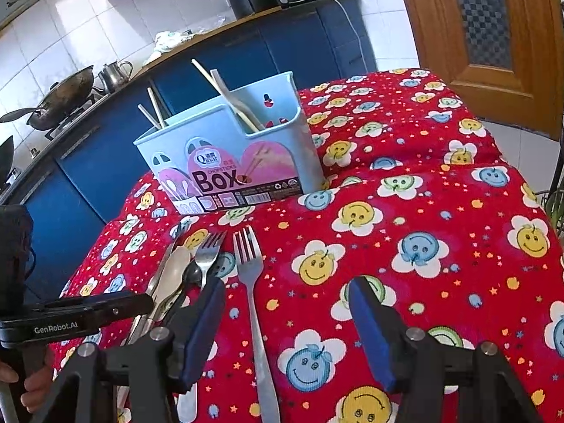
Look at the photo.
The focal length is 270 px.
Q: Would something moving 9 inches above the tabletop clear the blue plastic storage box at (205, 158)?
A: yes
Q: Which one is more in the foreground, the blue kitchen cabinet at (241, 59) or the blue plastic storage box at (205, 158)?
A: blue plastic storage box
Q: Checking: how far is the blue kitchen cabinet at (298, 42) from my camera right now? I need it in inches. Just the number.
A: 38.8
